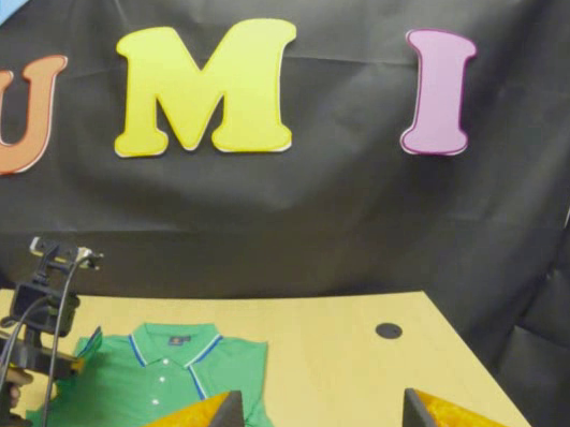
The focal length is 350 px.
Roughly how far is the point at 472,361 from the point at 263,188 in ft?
1.776

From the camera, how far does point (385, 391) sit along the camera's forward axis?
45.0 cm

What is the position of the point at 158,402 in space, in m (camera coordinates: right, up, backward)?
(-0.198, -0.309, -0.416)

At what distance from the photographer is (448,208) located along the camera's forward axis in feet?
2.297

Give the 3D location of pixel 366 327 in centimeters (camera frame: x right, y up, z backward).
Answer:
(16.0, -25.6, -63.6)

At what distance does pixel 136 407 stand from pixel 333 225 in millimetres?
530

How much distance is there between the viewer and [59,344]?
52.4 centimetres

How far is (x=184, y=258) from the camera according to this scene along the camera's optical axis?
0.708 metres

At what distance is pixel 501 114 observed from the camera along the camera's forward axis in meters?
0.636

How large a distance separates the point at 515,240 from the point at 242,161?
2.209 ft

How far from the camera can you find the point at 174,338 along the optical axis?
0.593m

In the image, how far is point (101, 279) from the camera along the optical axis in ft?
2.312

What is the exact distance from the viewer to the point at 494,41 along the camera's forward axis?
58.9 cm

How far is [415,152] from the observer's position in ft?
2.170

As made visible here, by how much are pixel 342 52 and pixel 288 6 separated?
0.161 metres

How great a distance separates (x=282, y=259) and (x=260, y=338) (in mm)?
200

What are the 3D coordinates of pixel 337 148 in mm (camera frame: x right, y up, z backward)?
(100, 145, -658)

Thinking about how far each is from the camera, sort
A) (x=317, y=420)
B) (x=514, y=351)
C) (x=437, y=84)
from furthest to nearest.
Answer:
(x=514, y=351) > (x=437, y=84) > (x=317, y=420)

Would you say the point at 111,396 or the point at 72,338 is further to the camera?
the point at 72,338

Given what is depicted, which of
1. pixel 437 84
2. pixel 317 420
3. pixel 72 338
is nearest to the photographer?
pixel 317 420

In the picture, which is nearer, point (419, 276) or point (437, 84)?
point (437, 84)

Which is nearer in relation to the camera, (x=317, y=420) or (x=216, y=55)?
(x=317, y=420)

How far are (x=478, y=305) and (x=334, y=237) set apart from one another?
45.5 cm
